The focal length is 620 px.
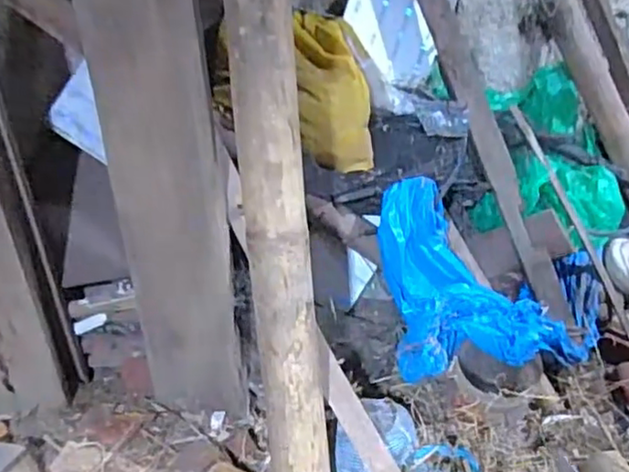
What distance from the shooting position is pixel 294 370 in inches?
32.42

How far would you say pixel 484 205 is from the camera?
1118 millimetres

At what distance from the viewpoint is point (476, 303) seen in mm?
970

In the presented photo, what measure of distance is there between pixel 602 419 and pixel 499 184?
426mm

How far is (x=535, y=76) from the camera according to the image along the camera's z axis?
3.898 ft

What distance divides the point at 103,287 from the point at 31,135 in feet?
1.34

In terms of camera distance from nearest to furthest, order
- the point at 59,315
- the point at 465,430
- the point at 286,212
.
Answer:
the point at 286,212
the point at 465,430
the point at 59,315

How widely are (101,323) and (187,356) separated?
0.23 m

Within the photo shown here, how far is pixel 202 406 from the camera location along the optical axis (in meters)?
1.08

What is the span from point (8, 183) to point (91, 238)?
0.741 ft

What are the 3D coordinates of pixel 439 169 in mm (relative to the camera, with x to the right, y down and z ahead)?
(221, -117, 1065)

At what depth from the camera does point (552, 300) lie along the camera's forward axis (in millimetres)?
1036

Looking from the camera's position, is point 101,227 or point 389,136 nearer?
point 389,136

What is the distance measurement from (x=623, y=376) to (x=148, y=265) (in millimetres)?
810

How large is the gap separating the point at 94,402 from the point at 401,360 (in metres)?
0.54

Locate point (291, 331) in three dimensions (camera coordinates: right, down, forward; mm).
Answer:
(-28, 124, 811)

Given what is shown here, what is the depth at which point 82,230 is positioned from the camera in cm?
120.2

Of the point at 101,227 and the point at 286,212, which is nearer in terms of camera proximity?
the point at 286,212

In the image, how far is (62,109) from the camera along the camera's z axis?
117.7cm

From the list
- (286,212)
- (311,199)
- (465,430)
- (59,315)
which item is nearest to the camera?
(286,212)

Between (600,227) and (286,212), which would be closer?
(286,212)

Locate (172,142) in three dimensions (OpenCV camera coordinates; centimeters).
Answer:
(-20.4, -13.7, 92.1)

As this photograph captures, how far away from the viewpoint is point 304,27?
1122 mm
